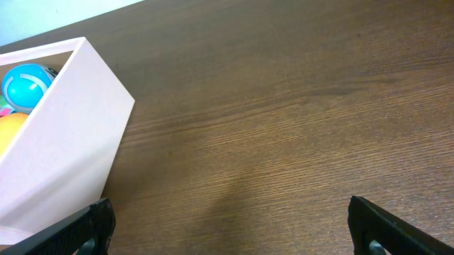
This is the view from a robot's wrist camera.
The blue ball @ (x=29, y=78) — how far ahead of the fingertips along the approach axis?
17.1 centimeters.

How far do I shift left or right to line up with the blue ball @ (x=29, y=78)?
21.2 centimeters to the left.

